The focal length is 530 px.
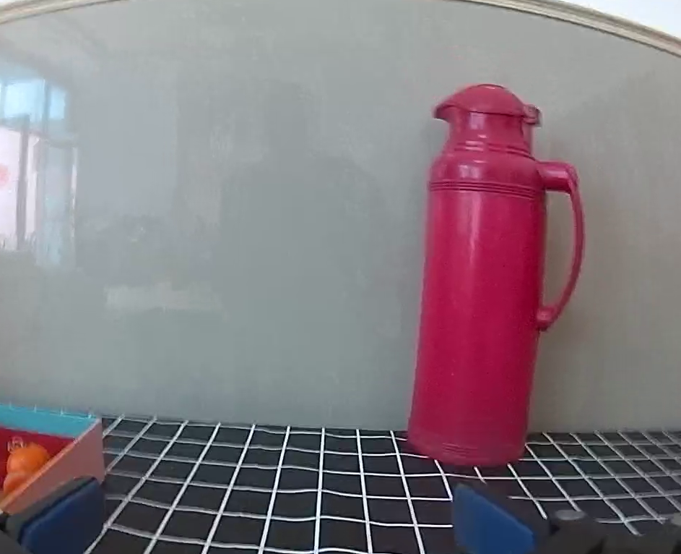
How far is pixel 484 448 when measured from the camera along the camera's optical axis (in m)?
0.512

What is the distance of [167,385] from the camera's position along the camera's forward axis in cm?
62.2

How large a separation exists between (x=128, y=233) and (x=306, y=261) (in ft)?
0.716

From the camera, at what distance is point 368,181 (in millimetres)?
620

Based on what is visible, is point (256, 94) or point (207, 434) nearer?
point (207, 434)

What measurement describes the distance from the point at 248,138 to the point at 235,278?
0.166 m

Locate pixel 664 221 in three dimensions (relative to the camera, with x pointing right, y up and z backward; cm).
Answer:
(43.8, 8.9, -63.2)

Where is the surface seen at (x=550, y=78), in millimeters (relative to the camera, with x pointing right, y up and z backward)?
(271, 259, -621)

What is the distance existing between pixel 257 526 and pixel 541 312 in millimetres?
343

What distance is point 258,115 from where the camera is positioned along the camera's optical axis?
0.612 meters

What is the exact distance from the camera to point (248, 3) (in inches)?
23.83

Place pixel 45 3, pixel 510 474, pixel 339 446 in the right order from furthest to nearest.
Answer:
pixel 45 3, pixel 339 446, pixel 510 474

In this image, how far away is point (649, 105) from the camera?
0.626 m

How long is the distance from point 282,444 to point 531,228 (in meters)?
0.339

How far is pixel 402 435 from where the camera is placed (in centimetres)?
59.1

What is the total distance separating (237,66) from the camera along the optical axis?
1.997ft

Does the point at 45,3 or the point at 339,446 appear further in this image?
the point at 45,3
